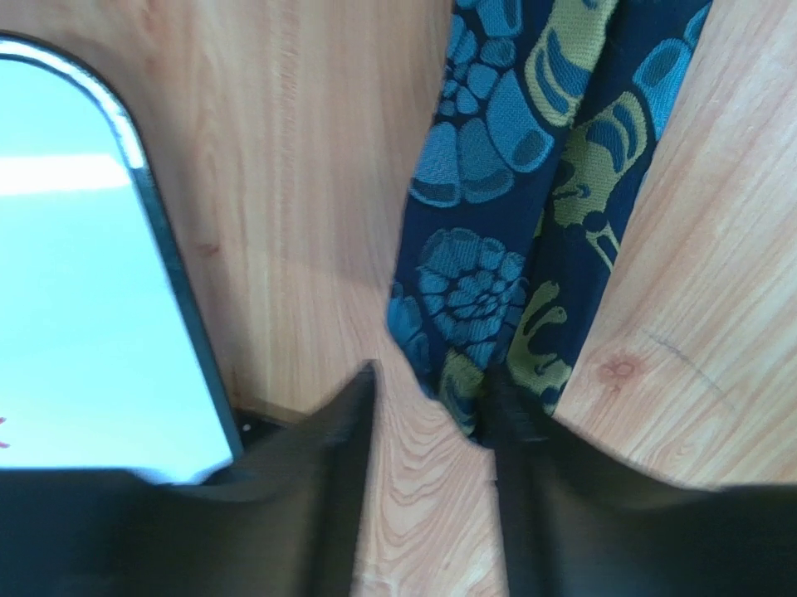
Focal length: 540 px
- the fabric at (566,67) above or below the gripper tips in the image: above
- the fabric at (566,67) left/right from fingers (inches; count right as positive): +1
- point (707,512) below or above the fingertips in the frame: below
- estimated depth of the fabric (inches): 4
